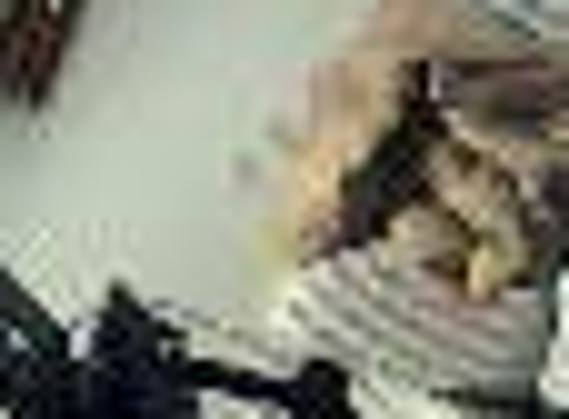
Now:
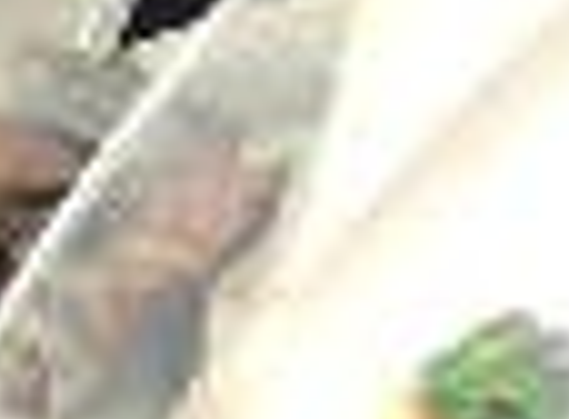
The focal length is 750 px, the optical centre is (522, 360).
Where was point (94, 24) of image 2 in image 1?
out of view
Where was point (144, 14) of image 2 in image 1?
out of view
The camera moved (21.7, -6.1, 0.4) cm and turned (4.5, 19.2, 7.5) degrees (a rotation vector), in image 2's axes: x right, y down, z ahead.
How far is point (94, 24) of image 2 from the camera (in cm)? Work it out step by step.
Match in image 1: out of view, so can't triangulate
Estimated depth ~ 232.5 cm
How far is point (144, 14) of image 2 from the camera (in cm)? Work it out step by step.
Match in image 1: out of view, so can't triangulate
Estimated depth ~ 230.8 cm
